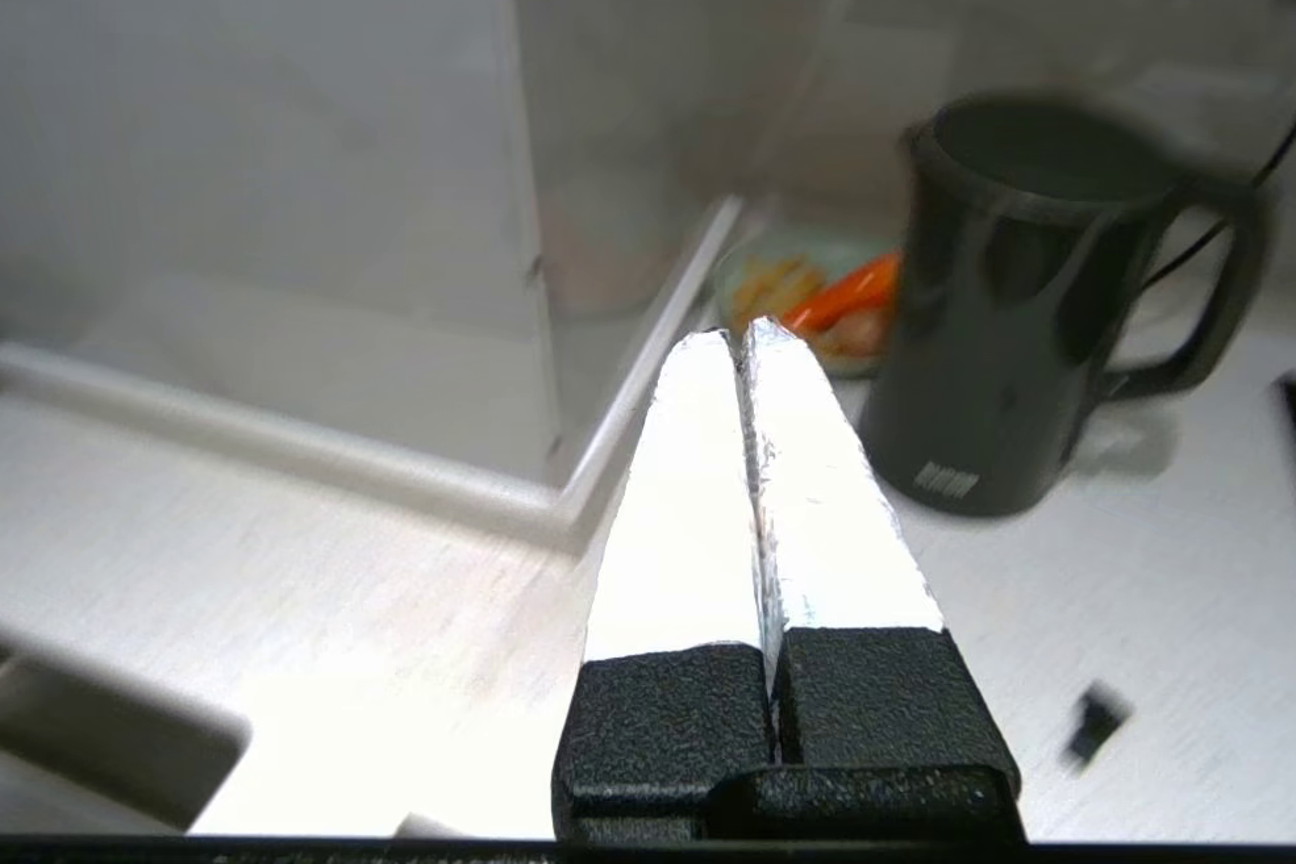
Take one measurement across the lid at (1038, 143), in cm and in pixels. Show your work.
Physical span ~ 12.2 cm
Opposite edges: (933, 121), (1176, 174)
Span in the image = sqrt((1176 - 933)**2 + (174 - 121)**2) = 249 px
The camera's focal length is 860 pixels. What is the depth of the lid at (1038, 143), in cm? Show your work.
Distance from the camera = focal length * physical span / span in the image = 860 * 12.2 / 249 = 42.1 cm
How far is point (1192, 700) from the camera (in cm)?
48.5
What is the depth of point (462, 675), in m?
0.494
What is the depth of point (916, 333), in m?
0.492
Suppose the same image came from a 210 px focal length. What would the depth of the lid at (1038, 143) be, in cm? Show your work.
Distance from the camera = focal length * physical span / span in the image = 210 * 12.2 / 249 = 10.3 cm
